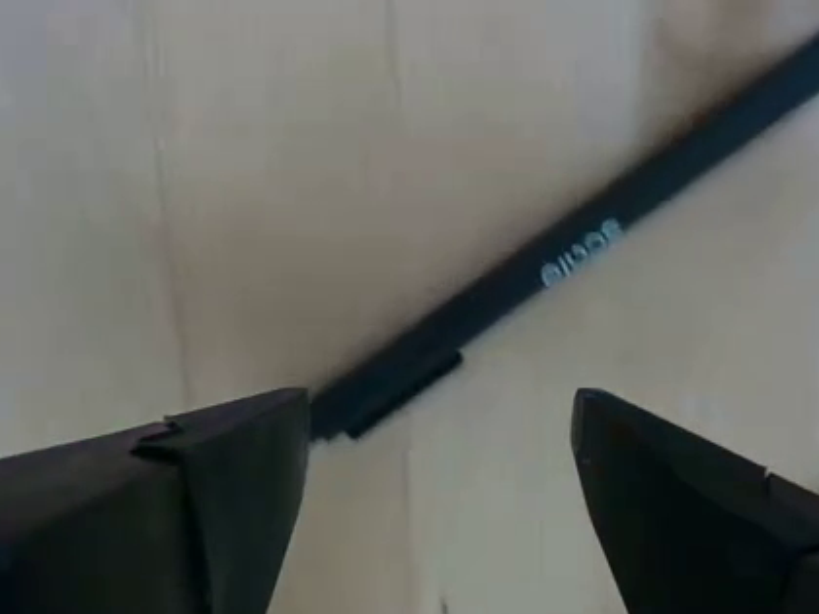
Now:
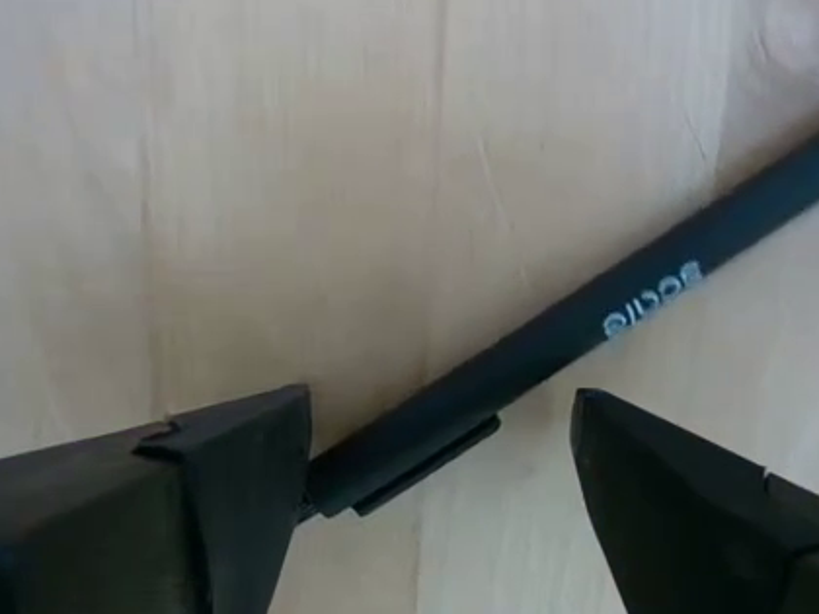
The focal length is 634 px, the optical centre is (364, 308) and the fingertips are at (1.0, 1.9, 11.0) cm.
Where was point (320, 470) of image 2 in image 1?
[321, 405]
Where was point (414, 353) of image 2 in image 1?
[391, 303]
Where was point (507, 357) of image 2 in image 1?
[466, 309]
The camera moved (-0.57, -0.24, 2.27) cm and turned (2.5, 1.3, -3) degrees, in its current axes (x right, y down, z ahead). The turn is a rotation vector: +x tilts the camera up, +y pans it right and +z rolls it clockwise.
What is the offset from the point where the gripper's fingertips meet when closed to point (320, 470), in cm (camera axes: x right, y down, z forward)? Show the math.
In image 1: (321, 405)
Lens distortion: small
Corrected for the turn = (321, 405) rotated by (-2.5, -1.3, 3) degrees = (300, 431)
Disparity in y = 431 - 470 = -39 px
Pixels from centre = 431 - 308 = 123 px
Depth = (focal length * move down - pixels from centre * move ahead) / disparity = (634 * (-0.24) - 123 * 2.27) / (-39) = (-152.16 - 279.21) / (-39) = -431.37 / (-39) = 11.1 cm
Right of the camera = (x - centre x) * depth / focal length = (320 - 364) * 11.1 / 634 = -0.8 cm
Down from the camera = (y - centre y) * depth / focal length = (470 - 308) * 11.1 / 634 = 2.8 cm
From the fingertips = (right, down, depth) - fingertips = (-0.8, 2.8, 11.1) - (1.0, 1.9, 11.0) = (-1.8, 0.9, 0.1) cm
Between the fingers? yes
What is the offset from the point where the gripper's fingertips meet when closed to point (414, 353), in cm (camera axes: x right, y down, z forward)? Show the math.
In image 1: (391, 303)
Lens distortion: small
Corrected for the turn = (391, 303) rotated by (-2.5, -1.3, 3) degrees = (376, 332)
Disparity in x = 376 - 414 = -38 px
Pixels from centre = 376 - 364 = 12 px
Depth = (focal length * move right - pixels from centre * move ahead) / disparity = (634 * (-0.57) - 12 * 2.27) / (-38) = (-361.38 - 27.24) / (-38) = -388.62 / (-38) = 10.2 cm
Right of the camera = (x - centre x) * depth / focal length = (414 - 364) * 10.2 / 634 = 0.8 cm
Down from the camera = (y - centre y) * depth / focal length = (353 - 308) * 10.2 / 634 = 0.7 cm
From the fingertips = (right, down, depth) - fingertips = (0.8, 0.7, 10.2) - (1.0, 1.9, 11.0) = (-0.2, -1.2, -0.8) cm
Between the fingers? maybe
